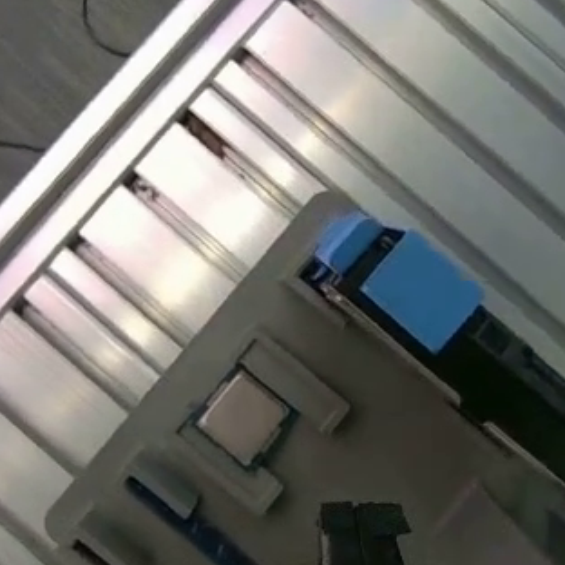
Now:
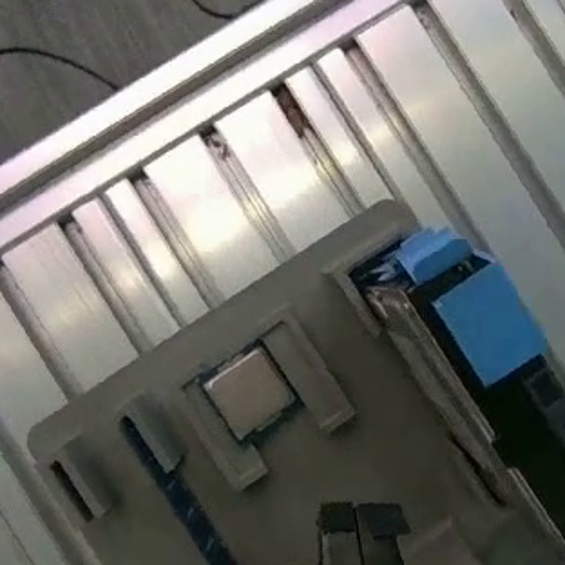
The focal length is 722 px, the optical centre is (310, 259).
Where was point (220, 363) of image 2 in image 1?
[207, 397]
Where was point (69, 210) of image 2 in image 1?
[21, 294]
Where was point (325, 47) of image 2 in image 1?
[218, 64]
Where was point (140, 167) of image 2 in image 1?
[76, 232]
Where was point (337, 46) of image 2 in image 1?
[230, 58]
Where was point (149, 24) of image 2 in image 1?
[71, 85]
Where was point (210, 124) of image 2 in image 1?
[131, 170]
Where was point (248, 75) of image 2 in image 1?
[155, 110]
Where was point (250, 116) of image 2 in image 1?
[169, 153]
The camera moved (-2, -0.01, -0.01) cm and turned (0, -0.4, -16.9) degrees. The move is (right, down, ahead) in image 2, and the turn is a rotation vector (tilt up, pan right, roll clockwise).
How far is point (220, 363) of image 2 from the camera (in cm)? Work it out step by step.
Same point in image 1: (207, 397)
Lens distortion: small
With the camera's turn undone = (207, 397) rotated by (0, 0.4, 16.9) degrees = (176, 362)
Parallax in x = 176 − 220 = -44 px
Pixels from centre = 176 − 310 = -134 px
Depth = (focal length × move right − pixels from centre × move ahead) ÷ parallax = (722 × (-2) − (-134) × (-0.01)) ÷ (-44) = (-1444 − 1.34) ÷ (-44) = -1445.34 ÷ (-44) = 32.8 cm
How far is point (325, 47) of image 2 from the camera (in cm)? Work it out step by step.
Same point in image 1: (218, 64)
Lens distortion: small
With the camera's turn undone = (218, 64) rotated by (0, 0.4, 16.9) degrees = (284, 47)
Parallax in x = 284 − 325 = -41 px
Pixels from centre = 284 − 310 = -26 px
Depth = (focal length × move right − pixels from centre × move ahead) ÷ parallax = (722 × (-2) − (-26) × (-0.01)) ÷ (-41) = (-1444 − 0.26) ÷ (-41) = -1444.26 ÷ (-41) = 35.2 cm
